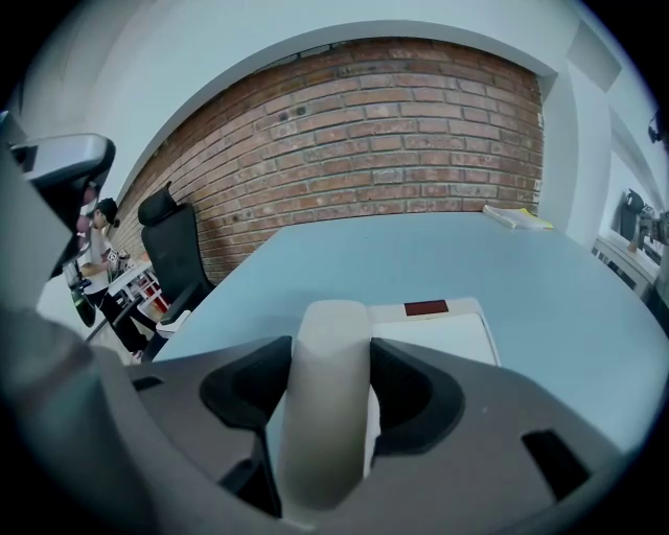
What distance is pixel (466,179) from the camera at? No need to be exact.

Estimated at 45 centimetres.

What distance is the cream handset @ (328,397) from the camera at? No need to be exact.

7 centimetres.

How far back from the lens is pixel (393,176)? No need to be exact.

It's roughly 51 centimetres from the lens.

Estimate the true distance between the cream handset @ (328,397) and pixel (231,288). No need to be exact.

It's about 36 centimetres.

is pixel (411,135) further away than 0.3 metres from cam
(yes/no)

Yes

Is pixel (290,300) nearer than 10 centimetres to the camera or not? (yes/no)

No

